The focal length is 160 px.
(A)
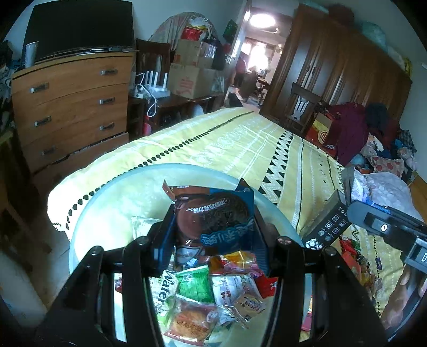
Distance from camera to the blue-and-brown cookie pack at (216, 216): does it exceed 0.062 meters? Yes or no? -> Yes.
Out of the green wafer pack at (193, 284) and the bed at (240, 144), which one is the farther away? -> That's the bed.
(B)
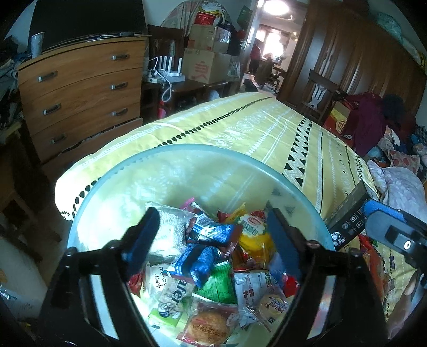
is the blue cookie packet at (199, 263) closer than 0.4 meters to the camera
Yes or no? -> Yes.
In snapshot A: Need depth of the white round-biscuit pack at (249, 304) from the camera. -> 0.170 meters or so.
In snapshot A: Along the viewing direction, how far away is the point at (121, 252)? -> 0.066 meters.
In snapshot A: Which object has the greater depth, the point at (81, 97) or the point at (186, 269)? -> The point at (81, 97) is further away.
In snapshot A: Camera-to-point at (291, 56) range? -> It's roughly 1.532 meters from the lens.
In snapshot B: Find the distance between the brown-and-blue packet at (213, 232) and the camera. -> Its depth is about 0.209 meters.
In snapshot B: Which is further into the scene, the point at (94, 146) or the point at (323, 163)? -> Looks like the point at (94, 146).
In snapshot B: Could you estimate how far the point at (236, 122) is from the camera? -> It's 0.633 meters away.
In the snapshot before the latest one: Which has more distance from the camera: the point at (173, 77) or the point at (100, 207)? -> The point at (173, 77) is further.
